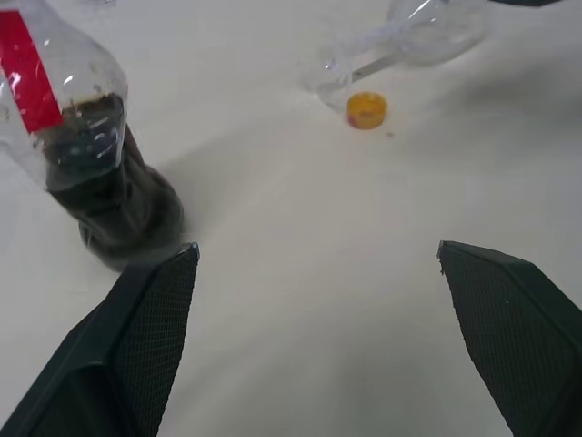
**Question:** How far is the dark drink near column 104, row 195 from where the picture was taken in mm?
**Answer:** 150 millimetres

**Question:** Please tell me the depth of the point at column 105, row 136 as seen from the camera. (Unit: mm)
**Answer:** 137 millimetres

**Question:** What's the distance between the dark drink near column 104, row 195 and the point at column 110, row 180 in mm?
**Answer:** 7 millimetres

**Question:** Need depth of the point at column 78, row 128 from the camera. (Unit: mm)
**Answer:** 131 millimetres

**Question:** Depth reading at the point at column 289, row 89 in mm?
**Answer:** 294 millimetres

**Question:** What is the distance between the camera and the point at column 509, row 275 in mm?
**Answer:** 73 millimetres

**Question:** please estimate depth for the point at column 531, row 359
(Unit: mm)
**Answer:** 66 millimetres

